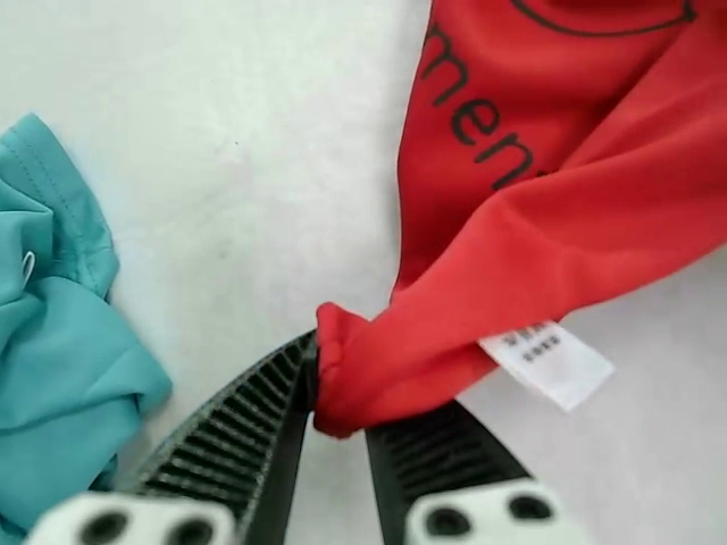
Q: The spot at pixel (159, 433) — depth?
A: about 198 mm
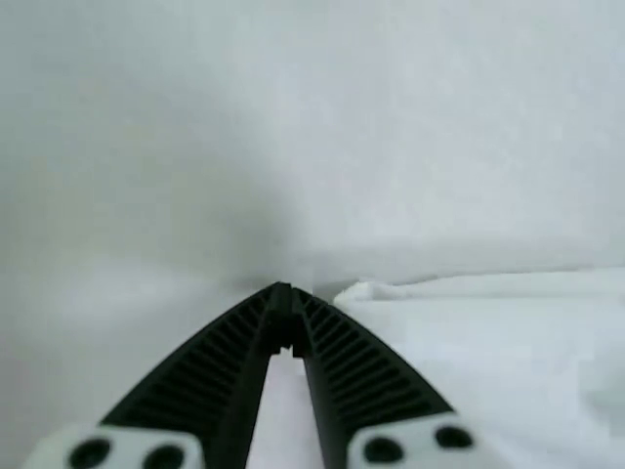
Q: The spot at pixel (294, 14) — depth?
A: about 108 mm
